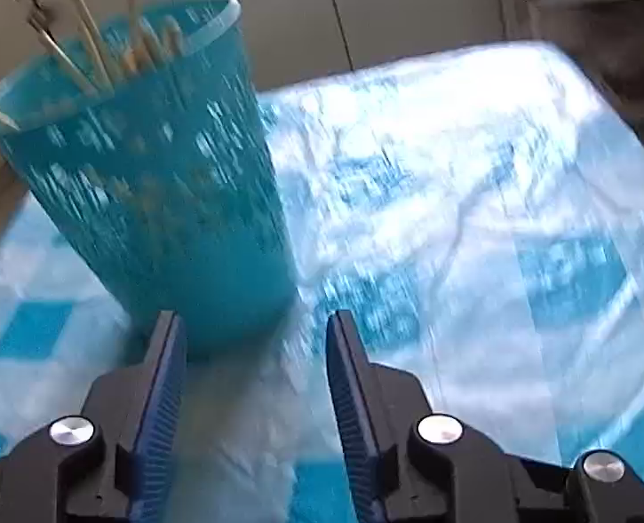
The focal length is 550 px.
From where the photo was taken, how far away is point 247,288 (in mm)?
276

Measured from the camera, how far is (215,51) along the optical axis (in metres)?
0.204

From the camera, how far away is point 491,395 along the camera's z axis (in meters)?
0.232

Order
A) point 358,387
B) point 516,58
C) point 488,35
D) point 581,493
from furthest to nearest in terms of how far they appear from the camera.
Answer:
point 488,35 > point 516,58 > point 358,387 > point 581,493

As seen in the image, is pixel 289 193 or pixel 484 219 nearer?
pixel 484 219

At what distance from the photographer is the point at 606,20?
2.847ft

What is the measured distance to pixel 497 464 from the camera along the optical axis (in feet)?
0.254

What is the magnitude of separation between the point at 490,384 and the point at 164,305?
0.162 meters

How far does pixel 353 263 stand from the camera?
0.315 metres

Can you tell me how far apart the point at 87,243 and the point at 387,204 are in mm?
187

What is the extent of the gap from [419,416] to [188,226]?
0.167m

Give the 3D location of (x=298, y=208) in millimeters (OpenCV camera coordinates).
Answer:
(-15, -35, 363)

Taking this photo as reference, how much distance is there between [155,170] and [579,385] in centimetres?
20.6

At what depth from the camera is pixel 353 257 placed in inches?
12.52

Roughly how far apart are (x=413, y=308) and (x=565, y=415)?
9.9 cm

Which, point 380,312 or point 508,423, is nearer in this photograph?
point 508,423

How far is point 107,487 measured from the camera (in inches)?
2.88

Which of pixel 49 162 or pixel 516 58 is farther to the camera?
pixel 516 58

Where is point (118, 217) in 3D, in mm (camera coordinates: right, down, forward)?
(-87, -18, 223)

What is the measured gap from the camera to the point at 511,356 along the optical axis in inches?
9.63

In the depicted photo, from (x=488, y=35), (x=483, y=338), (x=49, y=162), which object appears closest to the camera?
(x=49, y=162)

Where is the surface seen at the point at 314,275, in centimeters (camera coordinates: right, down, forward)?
(-0.4, 0.8, 31.4)

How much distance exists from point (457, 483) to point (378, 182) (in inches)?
11.89
